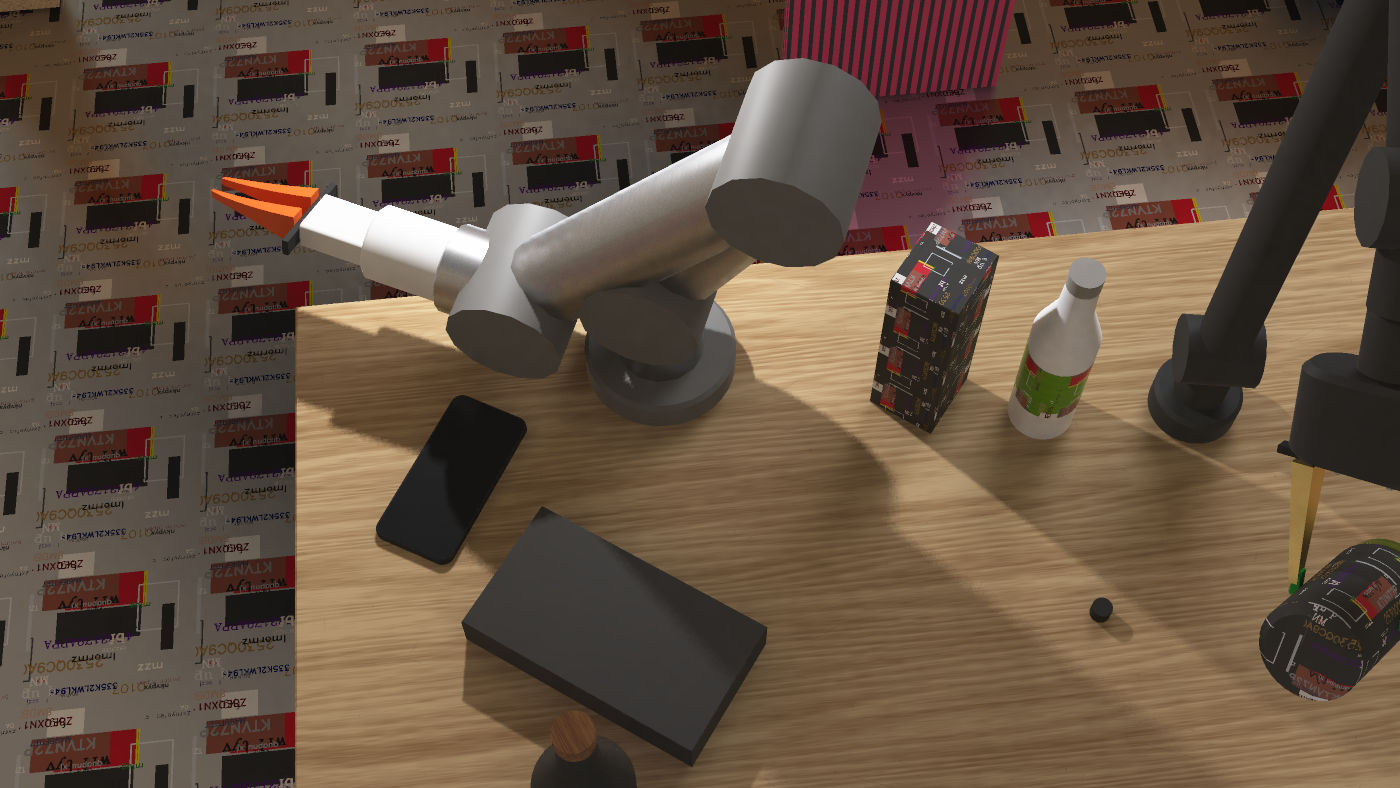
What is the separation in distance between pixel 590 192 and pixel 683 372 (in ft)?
4.417

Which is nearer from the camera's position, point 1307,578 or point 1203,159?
point 1307,578

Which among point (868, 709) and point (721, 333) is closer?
point (868, 709)

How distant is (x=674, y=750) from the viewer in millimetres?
1444

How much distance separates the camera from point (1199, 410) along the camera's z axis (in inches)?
62.32

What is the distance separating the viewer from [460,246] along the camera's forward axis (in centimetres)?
153.9

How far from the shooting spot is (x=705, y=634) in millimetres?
1472

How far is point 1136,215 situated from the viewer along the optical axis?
287.3 centimetres

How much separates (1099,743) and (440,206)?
1716mm

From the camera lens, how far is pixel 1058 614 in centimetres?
152.4

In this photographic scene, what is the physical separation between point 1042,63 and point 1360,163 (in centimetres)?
55.3

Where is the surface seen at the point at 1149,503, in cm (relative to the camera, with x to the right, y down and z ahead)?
(40.4, 9.8, 157.7)

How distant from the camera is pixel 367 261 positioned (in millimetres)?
1559

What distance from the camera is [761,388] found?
5.366ft

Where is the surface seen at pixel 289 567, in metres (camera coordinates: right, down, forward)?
(-0.600, 0.254, 2.564)

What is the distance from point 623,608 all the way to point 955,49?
168.1 cm

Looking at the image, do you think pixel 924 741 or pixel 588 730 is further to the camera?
pixel 924 741

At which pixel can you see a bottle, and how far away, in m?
(1059,355), 1.486 m

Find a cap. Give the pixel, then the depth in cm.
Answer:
(1101, 610), 151.1 cm
